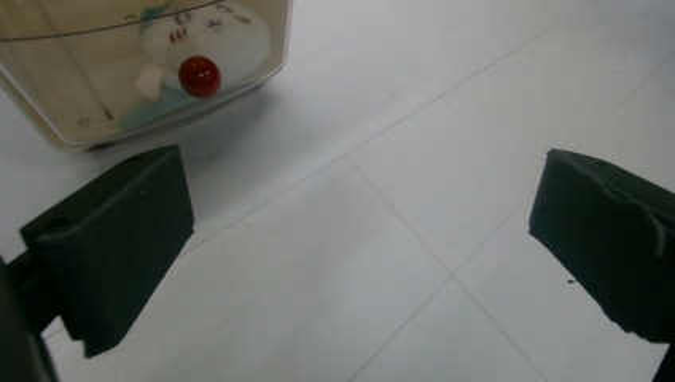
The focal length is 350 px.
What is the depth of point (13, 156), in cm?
16.9
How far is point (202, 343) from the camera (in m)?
0.148
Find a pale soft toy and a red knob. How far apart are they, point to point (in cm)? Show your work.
Pale soft toy: pixel (204, 43), depth ≈ 15.6 cm
Red knob: pixel (198, 72), depth ≈ 14.3 cm
Difference in the image plane ≈ 1.8 cm
Depth difference = 15.6 − 14.3 = 1.3 cm
Straight-line distance = √(difference in the image plane² + depth difference²) = √(1.8² + 1.3²) = 2.2 cm
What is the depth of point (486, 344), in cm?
17.4
